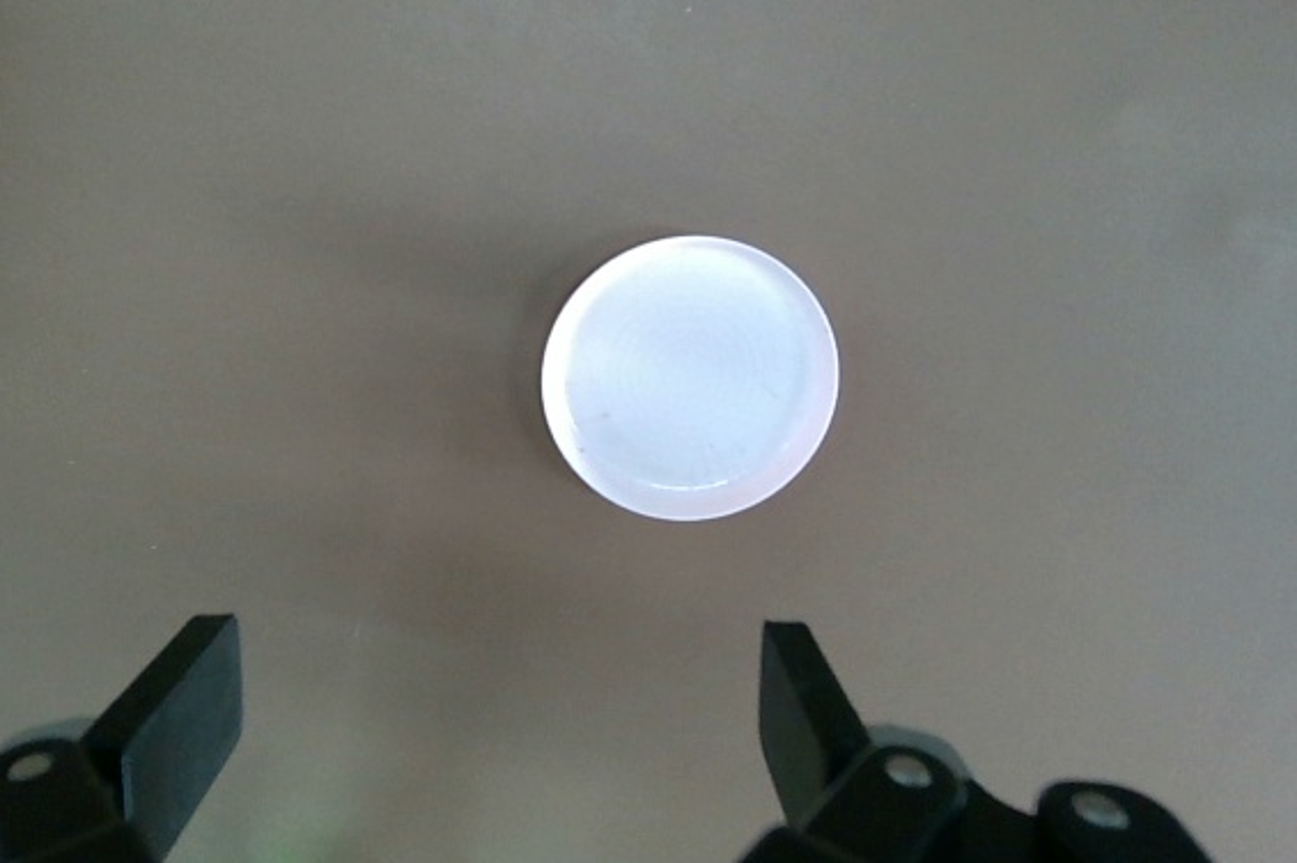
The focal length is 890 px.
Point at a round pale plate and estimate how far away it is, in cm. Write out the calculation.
Position in the image: (692, 354)
Opposite edges: (542, 378), (836, 378)
Span in the image = 836 - 542 = 294 px
Physical span ≈ 18.4 cm
Distance from the camera = focal length * physical span / span in the image = 890 * 18.4 / 294 = 55.7 cm
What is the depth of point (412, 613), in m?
0.610
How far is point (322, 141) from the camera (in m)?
0.540
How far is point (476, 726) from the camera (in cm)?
62.9
